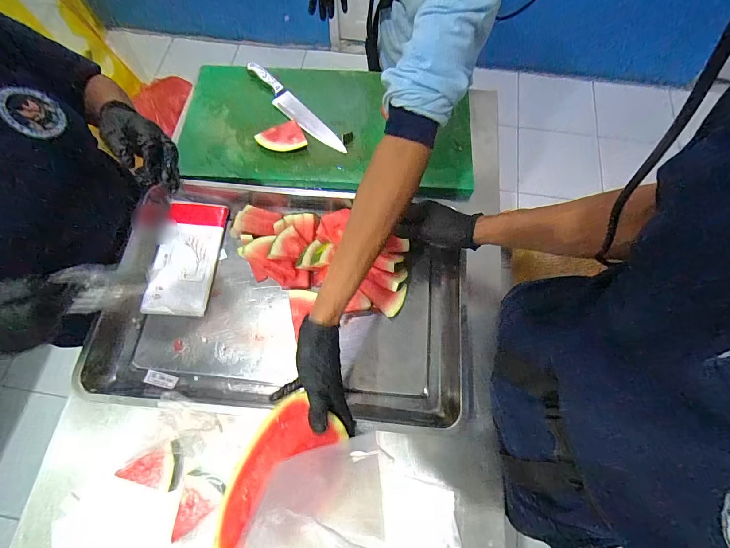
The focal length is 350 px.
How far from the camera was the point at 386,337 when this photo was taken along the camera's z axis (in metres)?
0.604

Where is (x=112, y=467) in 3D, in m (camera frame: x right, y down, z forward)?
(-0.377, 0.288, 0.525)

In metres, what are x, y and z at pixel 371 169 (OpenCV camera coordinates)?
(0.009, -0.136, 0.459)

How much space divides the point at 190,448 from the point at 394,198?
0.459 metres

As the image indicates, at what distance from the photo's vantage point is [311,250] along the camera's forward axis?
0.607 metres

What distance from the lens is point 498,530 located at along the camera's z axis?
0.503 metres

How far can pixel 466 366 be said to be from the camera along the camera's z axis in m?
0.575

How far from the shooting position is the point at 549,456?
1.266 feet

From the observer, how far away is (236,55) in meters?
2.297

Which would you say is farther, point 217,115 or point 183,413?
point 217,115

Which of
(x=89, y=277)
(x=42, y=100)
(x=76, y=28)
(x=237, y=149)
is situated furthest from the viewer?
(x=76, y=28)

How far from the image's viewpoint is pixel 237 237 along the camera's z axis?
65.2 cm

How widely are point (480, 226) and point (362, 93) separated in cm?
44.1

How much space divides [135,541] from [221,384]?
0.226 m

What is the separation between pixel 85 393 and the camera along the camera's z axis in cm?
52.3

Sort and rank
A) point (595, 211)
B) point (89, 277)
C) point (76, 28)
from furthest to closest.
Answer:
point (76, 28)
point (595, 211)
point (89, 277)

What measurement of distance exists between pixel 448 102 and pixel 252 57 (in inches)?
95.48

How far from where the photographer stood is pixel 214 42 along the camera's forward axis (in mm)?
2248

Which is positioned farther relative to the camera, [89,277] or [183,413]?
[183,413]

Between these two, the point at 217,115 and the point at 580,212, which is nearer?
the point at 580,212

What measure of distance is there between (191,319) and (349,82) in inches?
23.03

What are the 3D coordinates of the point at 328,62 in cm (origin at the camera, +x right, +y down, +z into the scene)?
(-24.9, -142.2, 237.2)

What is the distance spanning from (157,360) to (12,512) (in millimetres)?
687
